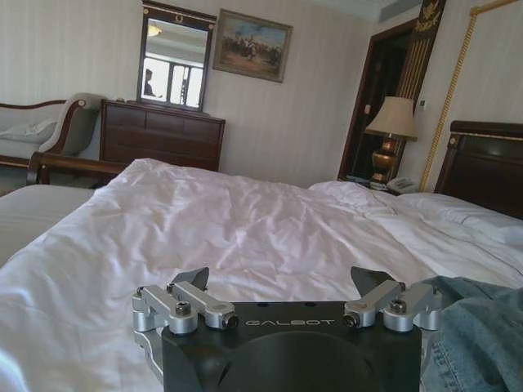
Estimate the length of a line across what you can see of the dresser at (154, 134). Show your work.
Physical span ≈ 110.9 cm
Edge pixels: (100, 130), (222, 140)
Span in pixels = √((222 − 100)² + (140 − 130)²) = 122 px
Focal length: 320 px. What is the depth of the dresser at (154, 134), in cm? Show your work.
Distance = focal length × physical span / span in pixels = 320 × 110.9 / 122 = 290.9 cm
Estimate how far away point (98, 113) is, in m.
3.033
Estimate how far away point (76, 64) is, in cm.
311.6
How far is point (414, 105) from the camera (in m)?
2.675
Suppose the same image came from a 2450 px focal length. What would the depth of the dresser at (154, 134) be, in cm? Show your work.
Distance = focal length × physical span / span in pixels = 2450 × 110.9 / 122 = 2227.1 cm
